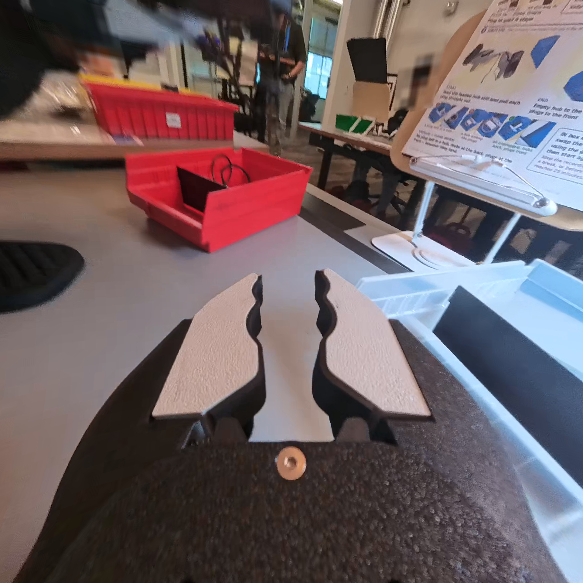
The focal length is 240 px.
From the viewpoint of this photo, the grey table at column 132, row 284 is 0.331 metres away.
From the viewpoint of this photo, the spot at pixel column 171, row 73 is 4.361 metres away.
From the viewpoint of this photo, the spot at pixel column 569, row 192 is 0.300 metres away.
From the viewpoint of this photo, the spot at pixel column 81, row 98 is 0.857 metres away.
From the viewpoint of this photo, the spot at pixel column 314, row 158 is 4.523 metres away.
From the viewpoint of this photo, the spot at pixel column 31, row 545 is 0.146 metres away.
